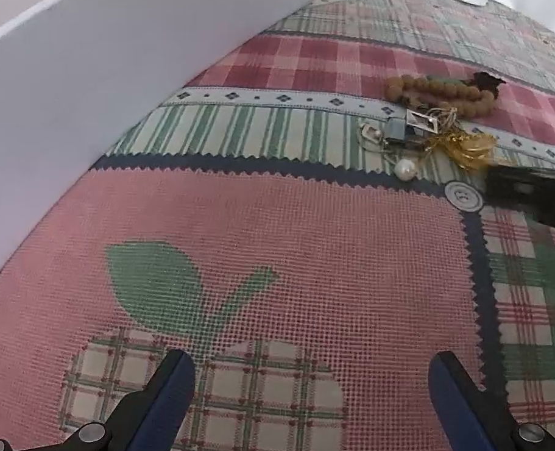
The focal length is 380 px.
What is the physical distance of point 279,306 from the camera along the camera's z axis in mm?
149

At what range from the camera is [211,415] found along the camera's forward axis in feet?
0.400

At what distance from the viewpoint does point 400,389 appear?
12.8 cm

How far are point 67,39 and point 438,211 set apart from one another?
20.1cm

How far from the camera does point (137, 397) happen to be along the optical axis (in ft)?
0.274

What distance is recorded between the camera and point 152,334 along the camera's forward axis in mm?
140

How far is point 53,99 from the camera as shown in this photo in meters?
0.150

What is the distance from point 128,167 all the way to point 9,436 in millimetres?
148

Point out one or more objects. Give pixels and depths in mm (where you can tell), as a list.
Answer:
- white box (69, 98): 159 mm
- pearl (406, 169): 188 mm
- patchwork tablecloth (289, 234): 170 mm
- brown bead bracelet (441, 88)

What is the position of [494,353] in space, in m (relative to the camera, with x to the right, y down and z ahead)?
(0.094, 0.054, 0.136)

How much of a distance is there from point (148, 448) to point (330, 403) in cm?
7.4

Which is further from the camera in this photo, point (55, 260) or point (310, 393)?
point (55, 260)

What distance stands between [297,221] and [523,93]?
0.835 feet

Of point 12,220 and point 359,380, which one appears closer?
point 359,380

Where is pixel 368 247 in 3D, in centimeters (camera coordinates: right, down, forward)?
(4.1, 1.0, 16.7)

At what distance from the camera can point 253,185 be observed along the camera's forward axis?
0.186 m

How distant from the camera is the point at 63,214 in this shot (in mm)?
176
